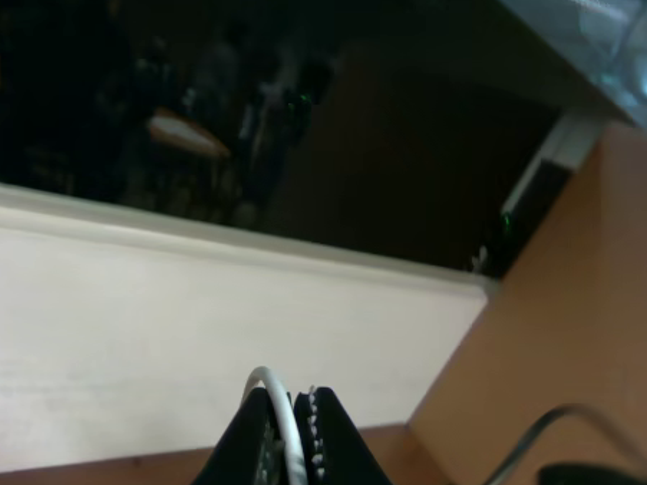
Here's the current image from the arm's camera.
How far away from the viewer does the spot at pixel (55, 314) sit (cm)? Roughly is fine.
It's roughly 51 cm from the lens.

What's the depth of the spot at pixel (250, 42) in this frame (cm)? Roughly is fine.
The depth is 55 cm.

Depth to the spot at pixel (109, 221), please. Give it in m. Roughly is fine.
About 0.51 m.

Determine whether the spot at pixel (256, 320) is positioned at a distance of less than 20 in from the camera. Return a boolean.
False

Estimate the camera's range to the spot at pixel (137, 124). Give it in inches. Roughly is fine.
The camera is 21 in from the spot at pixel (137, 124).

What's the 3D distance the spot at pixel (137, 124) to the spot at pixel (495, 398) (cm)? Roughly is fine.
roughly 86 cm

